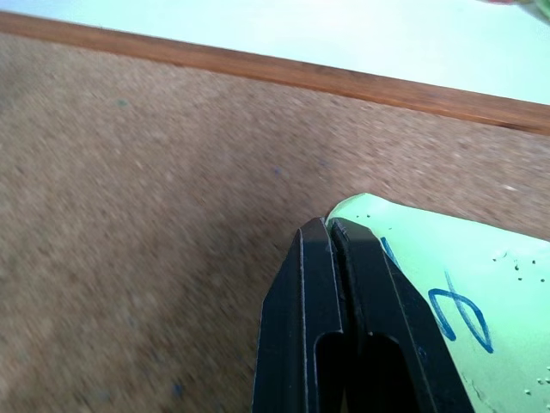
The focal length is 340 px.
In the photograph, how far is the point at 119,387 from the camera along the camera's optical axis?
8.0 centimetres

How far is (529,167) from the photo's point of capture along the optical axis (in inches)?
5.03

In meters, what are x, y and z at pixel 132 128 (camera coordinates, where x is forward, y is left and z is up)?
(0.133, 0.055, 0.030)

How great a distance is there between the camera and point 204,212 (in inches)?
4.34

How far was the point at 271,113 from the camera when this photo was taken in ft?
0.464

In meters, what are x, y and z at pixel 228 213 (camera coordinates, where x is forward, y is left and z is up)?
(0.110, 0.014, -0.003)

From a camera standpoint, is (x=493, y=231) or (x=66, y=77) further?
(x=66, y=77)

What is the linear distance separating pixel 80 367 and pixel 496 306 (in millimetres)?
111

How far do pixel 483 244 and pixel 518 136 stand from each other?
0.064 meters

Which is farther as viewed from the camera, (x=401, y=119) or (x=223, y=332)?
(x=401, y=119)

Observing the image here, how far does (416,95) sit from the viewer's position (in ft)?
0.487

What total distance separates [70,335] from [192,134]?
7.9 centimetres

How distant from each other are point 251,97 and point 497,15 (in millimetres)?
188

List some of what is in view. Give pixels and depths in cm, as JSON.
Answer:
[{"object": "green note", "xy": [455, 283], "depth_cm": 9.6}]

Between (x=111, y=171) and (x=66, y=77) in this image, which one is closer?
(x=111, y=171)

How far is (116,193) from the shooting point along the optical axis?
0.373 ft

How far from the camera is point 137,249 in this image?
0.332ft

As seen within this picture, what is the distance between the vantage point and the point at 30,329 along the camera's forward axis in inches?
3.40
